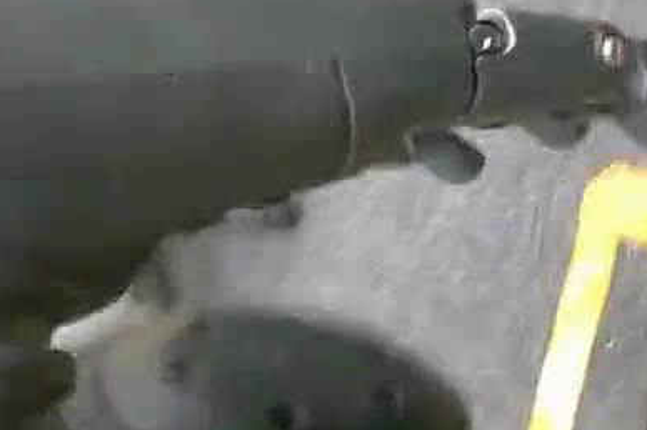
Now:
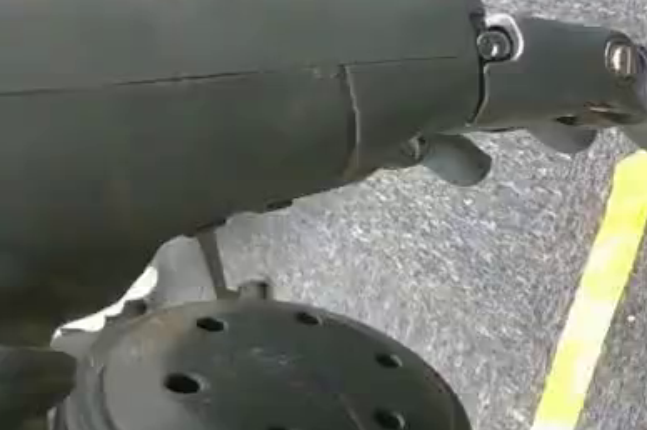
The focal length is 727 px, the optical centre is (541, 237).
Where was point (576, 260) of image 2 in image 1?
[550, 296]
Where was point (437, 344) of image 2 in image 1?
hidden
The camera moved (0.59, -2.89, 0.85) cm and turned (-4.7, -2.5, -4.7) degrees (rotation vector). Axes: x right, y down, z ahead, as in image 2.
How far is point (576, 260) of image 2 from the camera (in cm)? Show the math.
In image 1: (550, 296)
Lens distortion: small
With the camera's turn undone = (550, 296) rotated by (4.7, 2.5, 4.7) degrees = (579, 238)
Shift in y = 238 - 260 = -22 px
Pixels from centre = 238 - 237 = 1 px
Depth = (focal length · move down - pixels from centre · move ahead) / shift = (727 · (-2.89) - 1 · 0.85) / (-22) = (-2101.03 - 0.85) / (-22) = -2101.88 / (-22) = 95.5 cm
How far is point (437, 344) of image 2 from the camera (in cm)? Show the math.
In image 1: hidden, so can't triangulate
Estimated depth ≈ 111.9 cm
